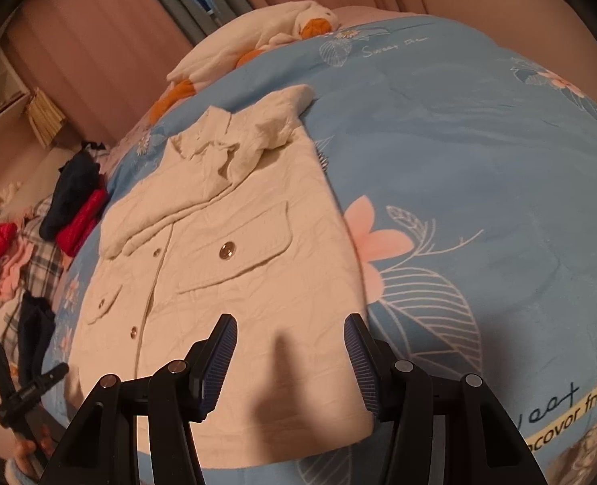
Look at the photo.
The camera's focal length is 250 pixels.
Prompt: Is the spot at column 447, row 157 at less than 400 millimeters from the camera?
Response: yes

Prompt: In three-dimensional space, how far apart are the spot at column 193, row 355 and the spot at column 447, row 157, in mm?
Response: Estimated: 226 millimeters.

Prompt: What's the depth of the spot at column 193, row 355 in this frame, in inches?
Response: The spot at column 193, row 355 sits about 3.2 inches away.

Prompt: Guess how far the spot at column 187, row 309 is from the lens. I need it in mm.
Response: The depth is 194 millimeters.

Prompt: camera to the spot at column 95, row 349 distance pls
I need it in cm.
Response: It's about 22.9 centimeters away.

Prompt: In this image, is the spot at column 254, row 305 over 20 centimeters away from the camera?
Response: no

